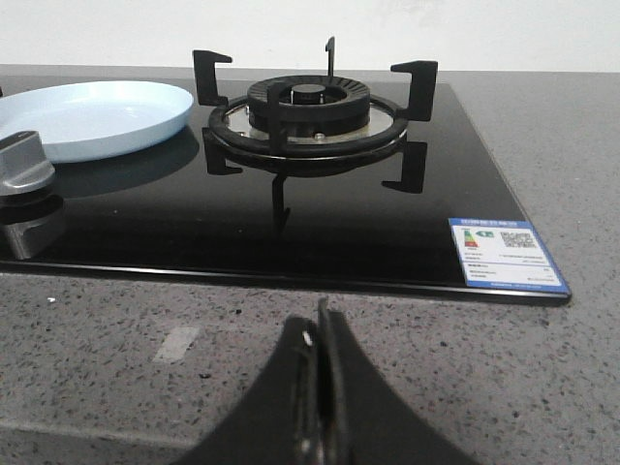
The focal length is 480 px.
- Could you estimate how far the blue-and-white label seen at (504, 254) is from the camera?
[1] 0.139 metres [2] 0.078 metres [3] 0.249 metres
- [3] 0.249 metres
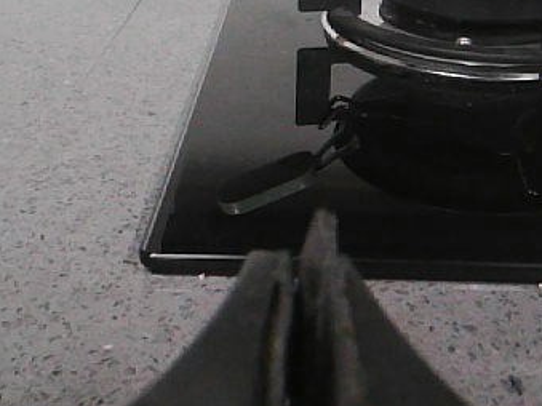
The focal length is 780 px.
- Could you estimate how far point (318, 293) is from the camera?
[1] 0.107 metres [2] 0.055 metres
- [1] 0.107 metres
